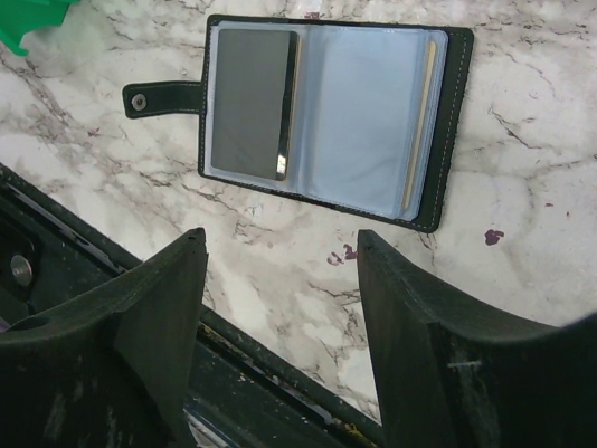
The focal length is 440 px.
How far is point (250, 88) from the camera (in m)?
0.259
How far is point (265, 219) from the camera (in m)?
0.282
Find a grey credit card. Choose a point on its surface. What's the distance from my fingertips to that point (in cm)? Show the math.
Where the fingertips would meet: pixel (280, 240), depth ≈ 14.9 cm
Grey credit card: pixel (255, 73), depth ≈ 25.7 cm
Forward = object depth − fingertip depth = 25.7 − 14.9 = 10.8 cm
Right of the fingertips ≈ -1.9 cm
Down from the fingertips ≈ -8.4 cm
Distance = √(forward² + right² + down²) = √(10.8² + (-1.9)² + (-8.4)²) = 13.8 cm
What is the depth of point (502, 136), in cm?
21.3
